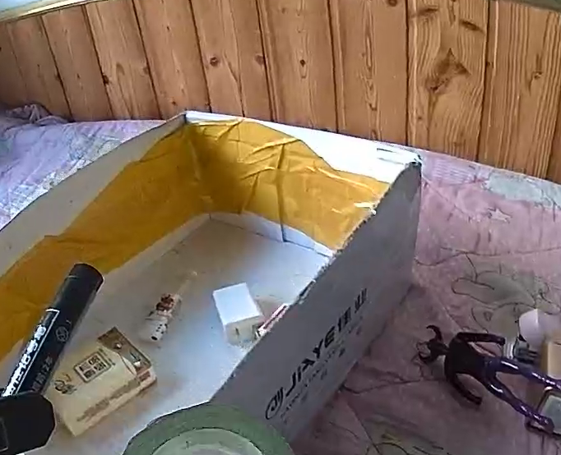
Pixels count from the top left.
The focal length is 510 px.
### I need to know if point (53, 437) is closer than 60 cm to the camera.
Yes.

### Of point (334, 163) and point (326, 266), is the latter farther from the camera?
No.

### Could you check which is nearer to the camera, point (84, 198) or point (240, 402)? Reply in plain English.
Point (240, 402) is nearer the lens.

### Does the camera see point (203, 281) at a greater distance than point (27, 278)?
Yes.

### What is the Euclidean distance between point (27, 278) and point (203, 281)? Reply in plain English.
I get 15.1 cm.

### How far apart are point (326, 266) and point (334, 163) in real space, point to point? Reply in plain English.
It's about 16.4 cm.

